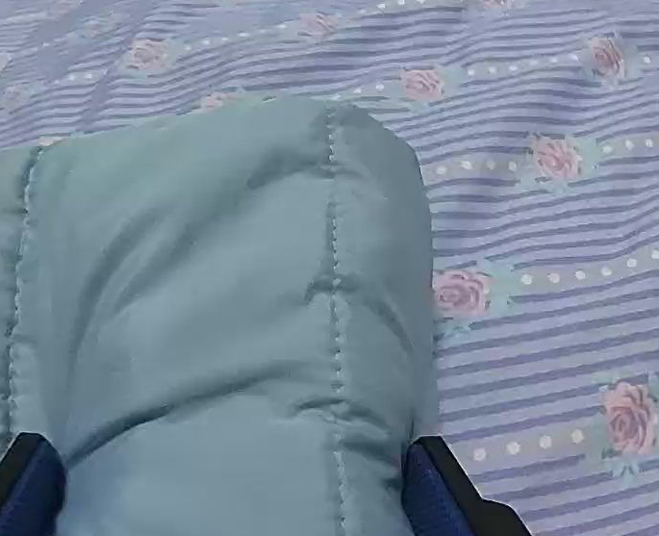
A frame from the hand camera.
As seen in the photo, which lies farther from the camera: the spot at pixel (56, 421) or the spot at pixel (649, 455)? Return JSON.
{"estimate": "spot at pixel (649, 455)"}
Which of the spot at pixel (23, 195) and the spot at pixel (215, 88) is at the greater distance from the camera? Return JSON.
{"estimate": "spot at pixel (215, 88)"}
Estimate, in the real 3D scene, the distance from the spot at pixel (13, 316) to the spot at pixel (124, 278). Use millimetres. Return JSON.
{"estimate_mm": 32}
